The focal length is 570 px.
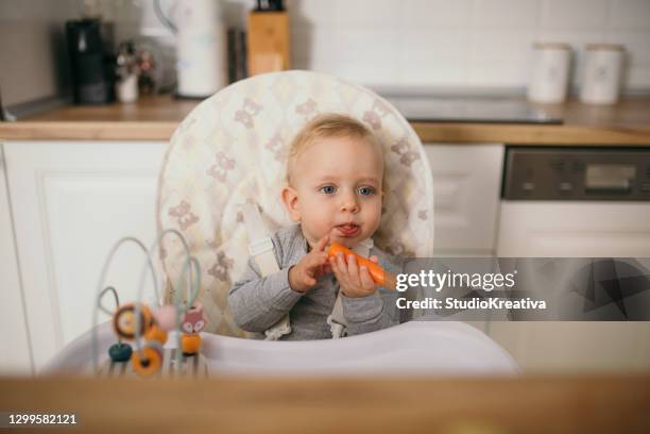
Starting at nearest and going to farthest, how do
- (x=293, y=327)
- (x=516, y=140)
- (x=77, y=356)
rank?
1. (x=77, y=356)
2. (x=293, y=327)
3. (x=516, y=140)

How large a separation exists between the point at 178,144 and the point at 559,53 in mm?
1225

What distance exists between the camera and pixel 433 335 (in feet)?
2.65

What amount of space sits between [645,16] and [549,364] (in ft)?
3.70

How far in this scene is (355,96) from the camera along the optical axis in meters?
1.04

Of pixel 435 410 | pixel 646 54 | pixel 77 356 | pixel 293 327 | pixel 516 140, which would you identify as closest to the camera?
pixel 435 410

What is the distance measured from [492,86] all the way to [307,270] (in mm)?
1206

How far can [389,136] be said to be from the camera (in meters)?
1.04

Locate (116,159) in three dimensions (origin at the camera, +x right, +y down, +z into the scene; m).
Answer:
(-0.49, -0.14, 1.35)

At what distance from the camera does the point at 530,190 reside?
1.36 m

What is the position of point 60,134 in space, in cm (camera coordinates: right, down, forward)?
(-61, -19, 132)

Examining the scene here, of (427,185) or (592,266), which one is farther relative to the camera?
(592,266)

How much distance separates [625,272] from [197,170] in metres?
0.92

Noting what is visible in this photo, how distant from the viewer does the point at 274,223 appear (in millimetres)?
1068

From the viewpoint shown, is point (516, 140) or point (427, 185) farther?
point (516, 140)

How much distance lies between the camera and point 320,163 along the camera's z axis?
3.12 ft

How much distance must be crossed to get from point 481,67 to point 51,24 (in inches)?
50.2

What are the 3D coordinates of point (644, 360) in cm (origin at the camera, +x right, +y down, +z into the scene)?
(80, 36, 144)

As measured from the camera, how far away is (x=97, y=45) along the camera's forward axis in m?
1.56

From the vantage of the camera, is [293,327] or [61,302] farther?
[61,302]

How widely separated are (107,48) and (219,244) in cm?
94

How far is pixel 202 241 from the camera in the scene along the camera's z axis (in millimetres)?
1021

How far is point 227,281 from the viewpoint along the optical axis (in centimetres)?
104
